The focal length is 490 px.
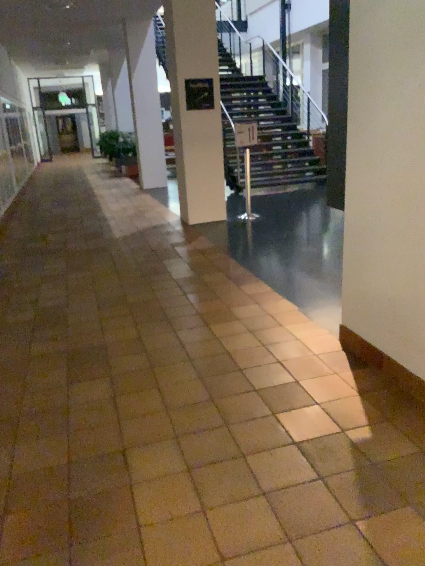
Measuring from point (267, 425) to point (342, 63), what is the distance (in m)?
2.06

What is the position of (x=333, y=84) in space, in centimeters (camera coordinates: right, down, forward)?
(72, -119, 290)

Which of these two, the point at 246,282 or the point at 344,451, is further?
the point at 246,282

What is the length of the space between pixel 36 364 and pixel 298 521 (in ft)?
6.69

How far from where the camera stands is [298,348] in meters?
3.16

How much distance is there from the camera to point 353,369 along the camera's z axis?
2890 millimetres

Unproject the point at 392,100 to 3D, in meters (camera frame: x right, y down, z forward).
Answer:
(0.88, -0.89, 2.38)

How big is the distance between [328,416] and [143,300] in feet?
7.08

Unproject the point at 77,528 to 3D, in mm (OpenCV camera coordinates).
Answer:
(-510, 930, 1862)

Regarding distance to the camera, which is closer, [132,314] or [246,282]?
[132,314]

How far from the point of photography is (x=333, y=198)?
3096 millimetres

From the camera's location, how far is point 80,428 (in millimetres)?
2470

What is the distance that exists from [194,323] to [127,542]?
1975mm

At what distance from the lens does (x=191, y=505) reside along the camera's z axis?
6.35 feet

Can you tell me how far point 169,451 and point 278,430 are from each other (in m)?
0.53

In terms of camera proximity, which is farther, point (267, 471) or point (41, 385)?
point (41, 385)

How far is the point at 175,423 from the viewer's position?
246 cm

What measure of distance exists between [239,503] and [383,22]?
2300mm

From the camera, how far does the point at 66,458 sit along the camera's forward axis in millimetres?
2256

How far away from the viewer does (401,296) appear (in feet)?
8.38

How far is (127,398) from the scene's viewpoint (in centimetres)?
271

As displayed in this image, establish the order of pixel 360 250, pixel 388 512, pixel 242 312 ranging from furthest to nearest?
1. pixel 242 312
2. pixel 360 250
3. pixel 388 512

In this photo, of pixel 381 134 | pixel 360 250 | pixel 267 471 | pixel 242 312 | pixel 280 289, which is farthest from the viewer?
pixel 280 289
